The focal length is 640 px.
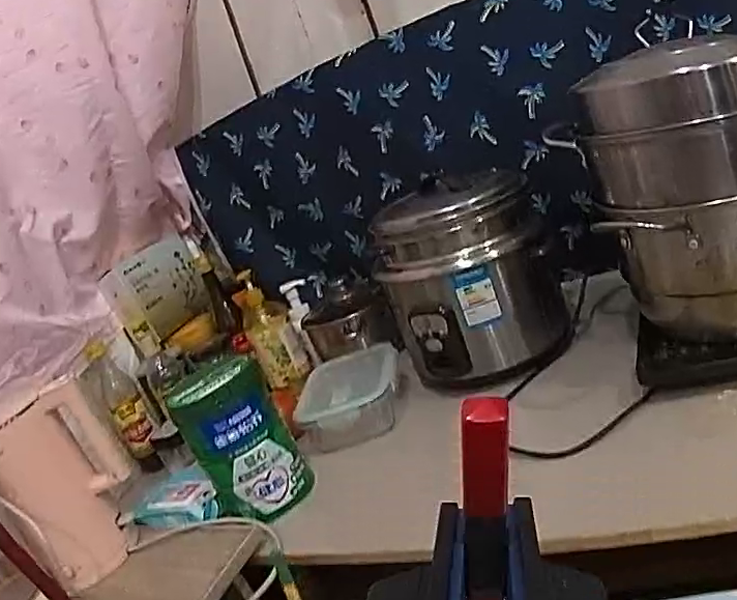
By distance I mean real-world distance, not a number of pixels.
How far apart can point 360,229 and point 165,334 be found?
0.422 meters

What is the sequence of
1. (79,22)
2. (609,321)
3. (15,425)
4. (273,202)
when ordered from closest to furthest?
(15,425) → (609,321) → (79,22) → (273,202)

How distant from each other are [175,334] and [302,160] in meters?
0.404

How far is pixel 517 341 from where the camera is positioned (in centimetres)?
84.7

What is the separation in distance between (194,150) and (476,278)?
74.0 cm

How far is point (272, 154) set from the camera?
3.966 ft

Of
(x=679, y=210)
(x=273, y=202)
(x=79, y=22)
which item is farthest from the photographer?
(x=273, y=202)

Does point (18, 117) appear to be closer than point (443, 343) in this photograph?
No

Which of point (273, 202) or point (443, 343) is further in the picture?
point (273, 202)

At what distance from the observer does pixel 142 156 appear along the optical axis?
3.845ft

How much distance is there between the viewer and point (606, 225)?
0.676m

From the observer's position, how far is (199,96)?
4.384ft

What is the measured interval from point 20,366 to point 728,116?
101.4 centimetres

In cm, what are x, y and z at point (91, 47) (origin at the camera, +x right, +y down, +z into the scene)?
(-52.6, -46.8, 104.6)

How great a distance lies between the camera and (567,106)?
0.952m

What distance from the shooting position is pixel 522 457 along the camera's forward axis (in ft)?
2.248

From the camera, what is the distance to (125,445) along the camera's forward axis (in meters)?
1.076

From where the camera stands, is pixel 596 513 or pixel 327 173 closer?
pixel 596 513

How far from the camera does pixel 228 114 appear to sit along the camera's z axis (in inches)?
52.08

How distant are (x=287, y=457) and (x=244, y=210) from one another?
659 mm

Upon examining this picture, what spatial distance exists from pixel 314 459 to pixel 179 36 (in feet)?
2.977

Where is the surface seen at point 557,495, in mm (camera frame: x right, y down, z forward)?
(185, 194, 598)

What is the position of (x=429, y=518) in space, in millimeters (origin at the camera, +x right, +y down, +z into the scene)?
(60, 230, 650)
